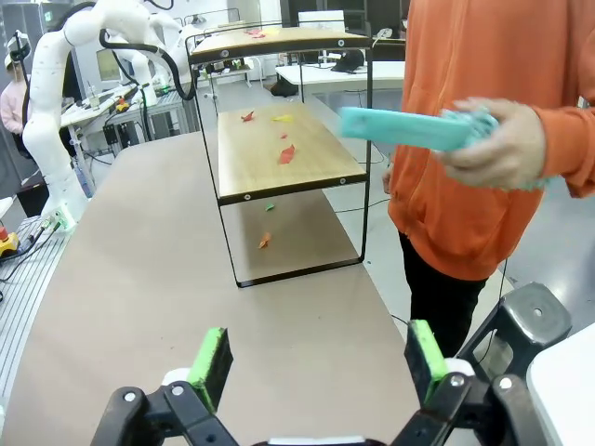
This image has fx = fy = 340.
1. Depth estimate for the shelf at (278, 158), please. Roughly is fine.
Approx. 501mm.
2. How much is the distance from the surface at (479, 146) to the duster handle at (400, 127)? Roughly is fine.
Approx. 81mm.
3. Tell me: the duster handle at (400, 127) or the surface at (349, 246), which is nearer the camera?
The duster handle at (400, 127).
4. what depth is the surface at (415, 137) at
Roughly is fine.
Approx. 310mm.
